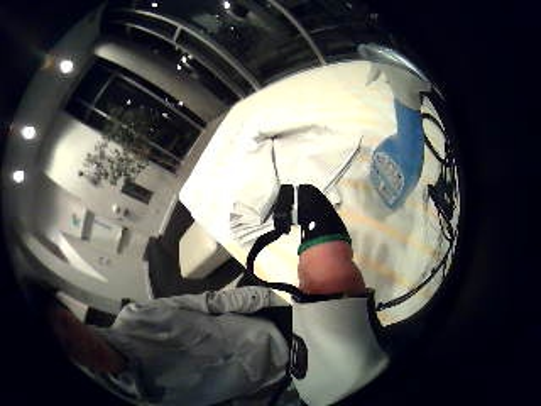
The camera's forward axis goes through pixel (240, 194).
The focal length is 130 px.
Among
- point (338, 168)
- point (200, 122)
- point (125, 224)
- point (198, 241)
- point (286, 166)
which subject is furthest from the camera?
point (200, 122)

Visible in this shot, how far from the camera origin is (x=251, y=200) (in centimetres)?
36.5

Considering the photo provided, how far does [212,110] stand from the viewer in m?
2.417

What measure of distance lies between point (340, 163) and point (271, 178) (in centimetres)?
16.8

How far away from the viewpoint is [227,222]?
0.435 meters

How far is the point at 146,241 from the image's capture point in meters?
2.815

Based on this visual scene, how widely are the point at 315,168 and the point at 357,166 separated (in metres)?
0.094

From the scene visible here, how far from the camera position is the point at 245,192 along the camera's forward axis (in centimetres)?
40.6

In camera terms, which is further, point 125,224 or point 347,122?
point 125,224

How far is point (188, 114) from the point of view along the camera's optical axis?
3.046 metres

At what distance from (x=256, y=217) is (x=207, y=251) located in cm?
76.8

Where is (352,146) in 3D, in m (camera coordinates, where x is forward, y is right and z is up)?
(0.219, 0.246, 0.105)

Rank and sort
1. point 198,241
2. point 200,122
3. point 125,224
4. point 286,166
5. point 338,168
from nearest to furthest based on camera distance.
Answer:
point 338,168 < point 286,166 < point 198,241 < point 125,224 < point 200,122

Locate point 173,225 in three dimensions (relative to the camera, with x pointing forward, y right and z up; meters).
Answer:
(2.431, -1.350, -0.646)

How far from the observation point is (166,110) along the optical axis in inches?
108.72

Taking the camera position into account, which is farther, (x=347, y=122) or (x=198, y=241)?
(x=198, y=241)

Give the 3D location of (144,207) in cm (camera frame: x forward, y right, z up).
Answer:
(250.8, -213.3, -29.6)

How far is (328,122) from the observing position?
11.81 inches

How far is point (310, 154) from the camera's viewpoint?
0.290 meters

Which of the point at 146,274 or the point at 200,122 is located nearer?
the point at 146,274

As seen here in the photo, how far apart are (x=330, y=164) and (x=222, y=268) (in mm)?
1230

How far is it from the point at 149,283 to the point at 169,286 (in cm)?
116.8

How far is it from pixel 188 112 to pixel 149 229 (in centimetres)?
314.0
